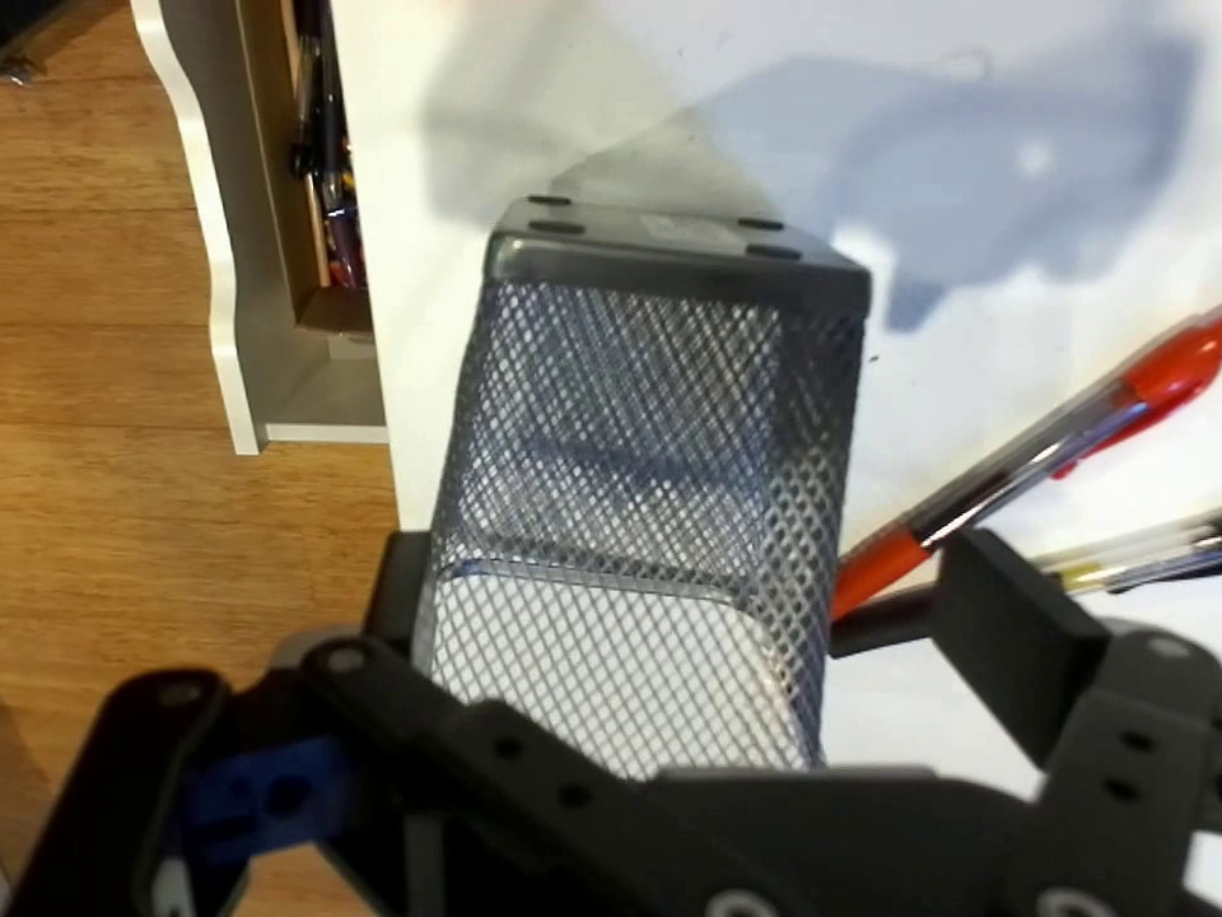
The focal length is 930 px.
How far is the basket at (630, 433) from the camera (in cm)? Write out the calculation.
Actual size ≈ 7.6 cm
Edges: (443, 472), (841, 515)
Size in the image = √((841 − 443)² + (515 − 472)²) = 400 px
Distance from the camera = focal length × actual size ÷ size in the image = 930 × 7.6 ÷ 400 = 17.7 cm
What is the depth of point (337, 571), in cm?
128.2
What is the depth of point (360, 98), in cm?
23.7
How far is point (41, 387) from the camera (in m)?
1.224
